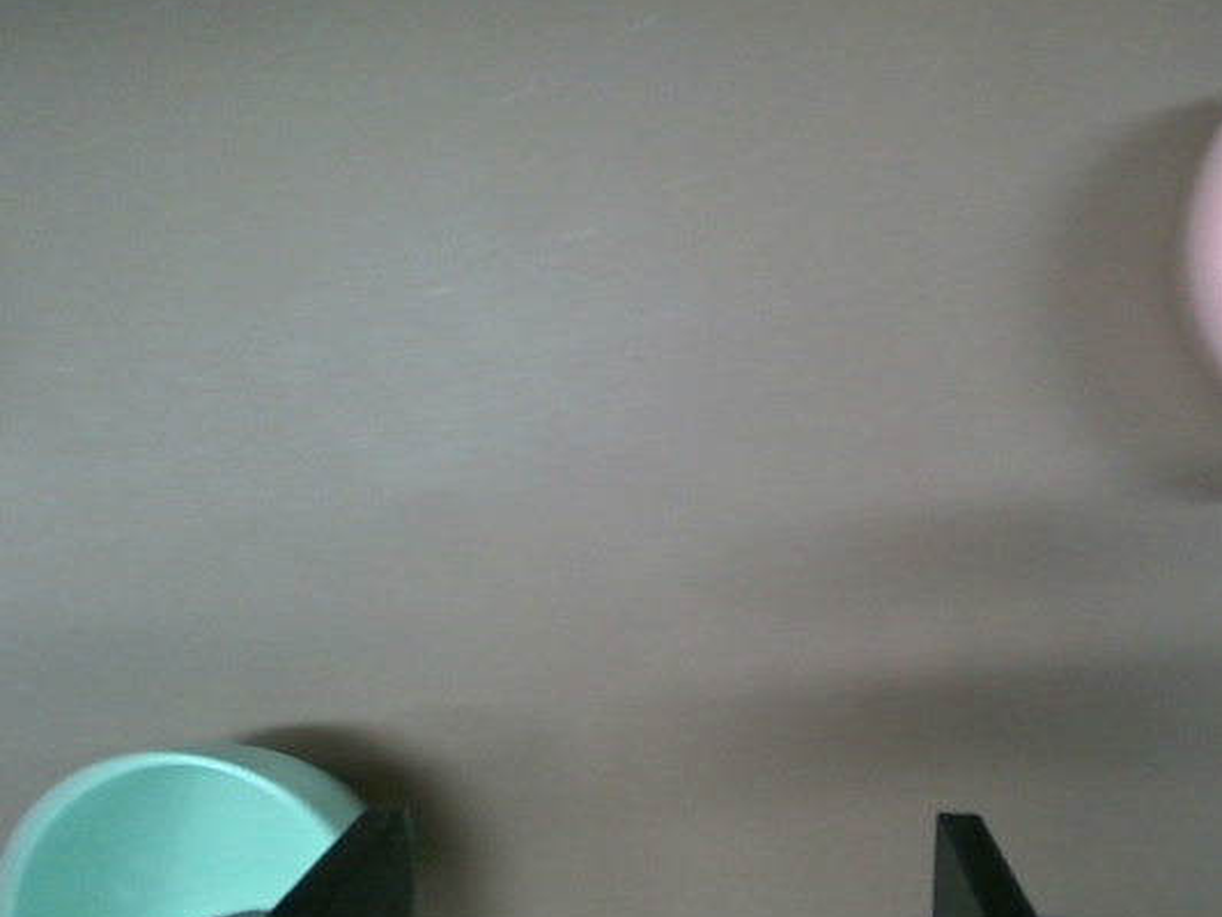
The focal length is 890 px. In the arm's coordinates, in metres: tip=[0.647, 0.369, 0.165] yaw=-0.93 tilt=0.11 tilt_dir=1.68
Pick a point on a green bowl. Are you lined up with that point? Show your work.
Green bowl: pixel (150, 844)
Going straight down, the gripper lands at: (750, 643)
Error right in the image ~ -0.221 m
Error up in the image ~ -0.070 m
Image right, in the arm's axes = (cos(yaw), sin(yaw)) = (cos(-0.93), sin(-0.93)) = (0.598, -0.802)
Image up, in the arm's axes = (-sin(yaw), cos(yaw)) = (0.802, 0.598)
Move = error right * image right + error up * image up = -0.221 * (0.598, -0.802) + (-0.070) * (0.802, 0.598) = (-0.188, 0.135) m
Target = tip + move = (0.647, 0.369) + (-0.188, 0.135) = (0.459, 0.504) m
Distance to move = sqrt((-0.188)**2 + 0.135**2) = 0.231 m
Lined up (within 0.02 m)? 0.231 >= 0.02, so no
